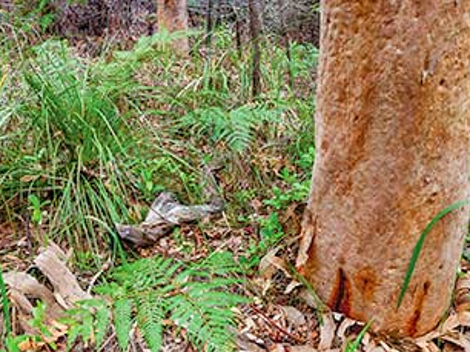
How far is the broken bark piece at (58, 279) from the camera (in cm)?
172.2
